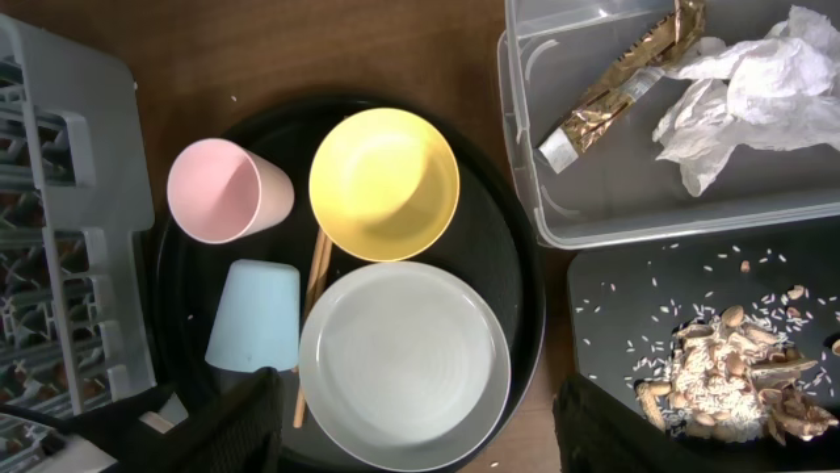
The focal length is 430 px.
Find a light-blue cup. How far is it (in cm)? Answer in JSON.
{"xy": [255, 337], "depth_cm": 35.6}
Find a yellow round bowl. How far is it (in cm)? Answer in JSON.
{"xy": [383, 176], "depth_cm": 37.7}
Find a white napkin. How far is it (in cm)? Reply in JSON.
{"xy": [775, 112], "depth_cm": 30.9}
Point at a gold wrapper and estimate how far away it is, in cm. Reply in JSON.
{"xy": [628, 79], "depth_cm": 33.0}
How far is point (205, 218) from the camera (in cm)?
33.3
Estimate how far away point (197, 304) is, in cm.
41.5
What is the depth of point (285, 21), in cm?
39.4
